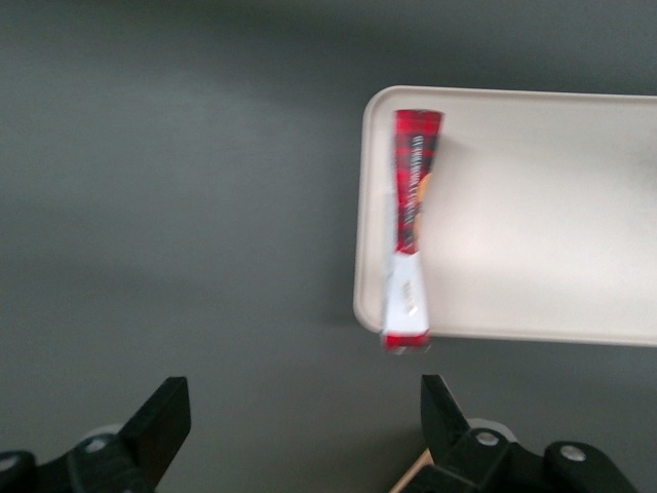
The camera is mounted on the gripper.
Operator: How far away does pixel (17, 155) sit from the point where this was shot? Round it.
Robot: Roughly 45 centimeters.
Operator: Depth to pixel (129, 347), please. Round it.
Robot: Roughly 48 centimeters.
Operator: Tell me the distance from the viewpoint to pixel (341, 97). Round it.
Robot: Roughly 42 centimeters.
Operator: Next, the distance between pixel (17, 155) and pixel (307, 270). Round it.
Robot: Roughly 35 centimeters.
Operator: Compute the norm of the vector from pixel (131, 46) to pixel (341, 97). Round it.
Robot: Roughly 23 centimeters.
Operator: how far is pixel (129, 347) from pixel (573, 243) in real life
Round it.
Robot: Roughly 53 centimeters.
